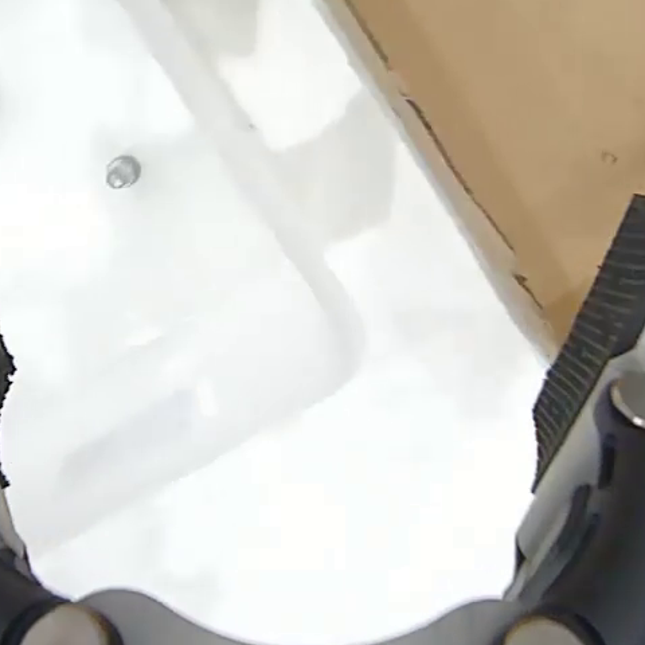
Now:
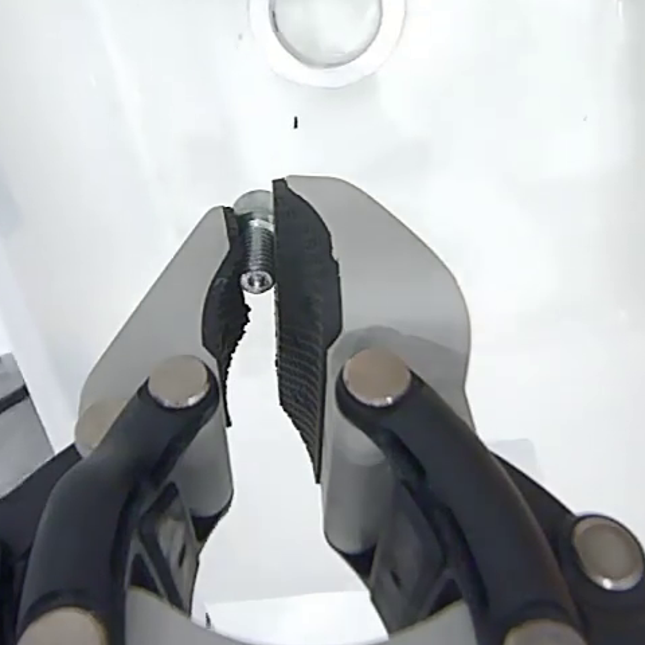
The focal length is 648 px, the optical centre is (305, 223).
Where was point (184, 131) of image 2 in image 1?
out of view
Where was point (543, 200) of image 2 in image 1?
[171, 186]
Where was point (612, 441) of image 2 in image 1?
[342, 363]
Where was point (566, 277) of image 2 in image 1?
[224, 240]
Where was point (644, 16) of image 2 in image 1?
[171, 16]
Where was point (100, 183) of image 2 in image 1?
out of view
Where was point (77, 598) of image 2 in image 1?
on the gripper
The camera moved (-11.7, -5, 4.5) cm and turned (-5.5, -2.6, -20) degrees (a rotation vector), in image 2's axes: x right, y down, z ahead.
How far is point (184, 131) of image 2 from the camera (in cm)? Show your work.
Same point in image 1: out of view, so can't triangulate
Depth ≈ 23.5 cm
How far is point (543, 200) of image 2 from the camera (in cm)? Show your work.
Same point in image 1: (171, 186)
Lens distortion: small
Without the rotation = (171, 186) rotated by (5.5, 2.6, 20) degrees = (231, 86)
Disparity in x = 231 - 543 = -312 px
Pixels from centre = 231 - 305 = -74 px
Depth = (focal length * move right - pixels from centre * move ahead) / disparity = (648 * (-11.7) - (-74) * 4.5) / (-312) = (-7581.6 - (-333)) / (-312) = -7248.6 / (-312) = 23.2 cm
